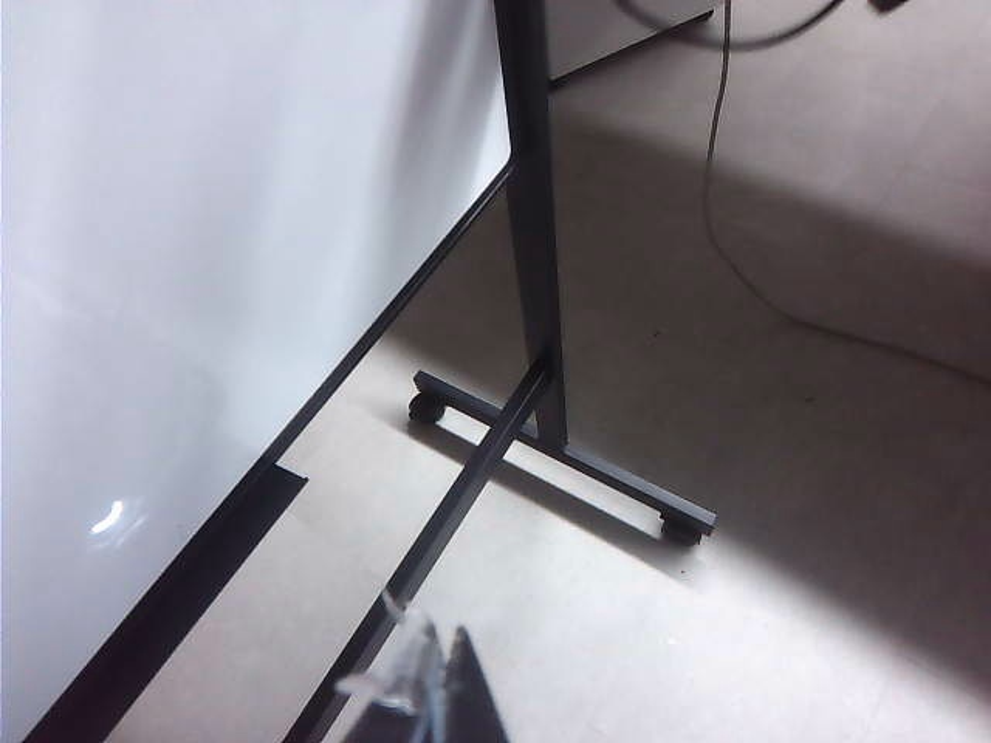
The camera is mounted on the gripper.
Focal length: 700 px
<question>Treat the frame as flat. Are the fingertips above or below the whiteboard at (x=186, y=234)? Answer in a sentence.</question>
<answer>In the frame, the fingertips are below the whiteboard at (x=186, y=234).</answer>
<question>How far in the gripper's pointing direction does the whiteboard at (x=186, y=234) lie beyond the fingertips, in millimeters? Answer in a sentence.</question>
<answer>The whiteboard at (x=186, y=234) lies ahead of the gripper tips, along the gripper axis, by 254 millimeters.</answer>
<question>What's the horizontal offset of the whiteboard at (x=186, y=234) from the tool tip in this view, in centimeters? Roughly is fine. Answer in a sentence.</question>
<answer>The arm's lateral step to align the jaws with the whiteboard at (x=186, y=234) is 14 centimeters left.</answer>
